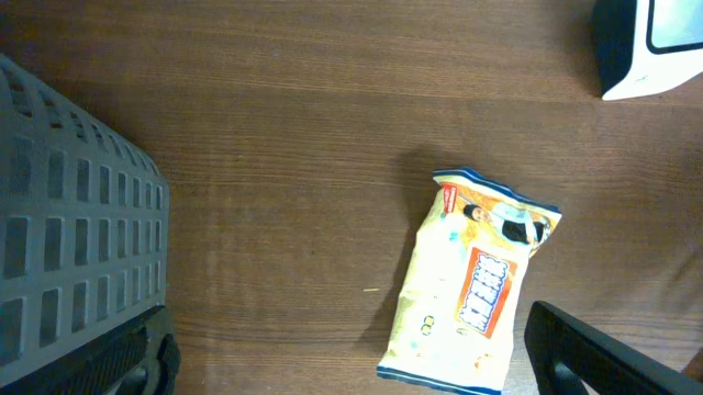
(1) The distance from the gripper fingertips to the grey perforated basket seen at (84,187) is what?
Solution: 19.2 centimeters
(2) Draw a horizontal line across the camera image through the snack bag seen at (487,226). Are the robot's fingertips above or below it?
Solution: Below
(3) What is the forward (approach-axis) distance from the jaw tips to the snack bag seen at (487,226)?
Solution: 22.2 centimeters
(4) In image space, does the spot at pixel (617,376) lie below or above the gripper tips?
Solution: Below
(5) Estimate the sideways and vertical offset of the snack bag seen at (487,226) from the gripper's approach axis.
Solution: Right by 12.7 centimeters; down by 10.1 centimeters
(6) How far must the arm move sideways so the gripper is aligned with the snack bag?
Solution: Right by 12.7 centimeters
